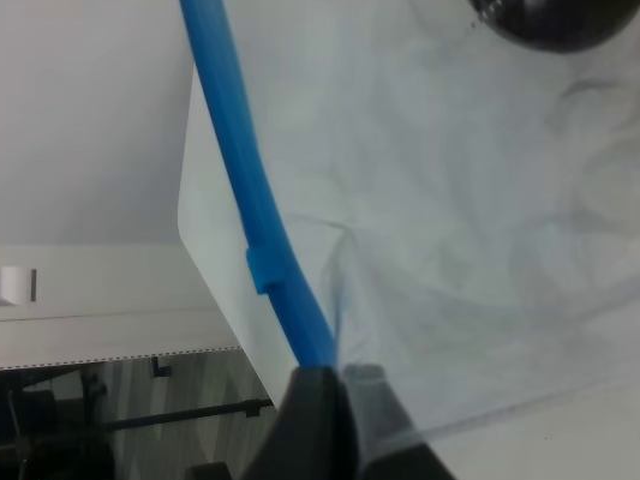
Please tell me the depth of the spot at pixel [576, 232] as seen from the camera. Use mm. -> 270
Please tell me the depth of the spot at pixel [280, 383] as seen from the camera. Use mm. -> 537
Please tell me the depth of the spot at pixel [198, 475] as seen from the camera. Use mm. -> 545
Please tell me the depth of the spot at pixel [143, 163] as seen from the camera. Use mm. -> 851
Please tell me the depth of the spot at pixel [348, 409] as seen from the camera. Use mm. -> 102
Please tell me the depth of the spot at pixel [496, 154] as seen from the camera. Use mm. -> 307
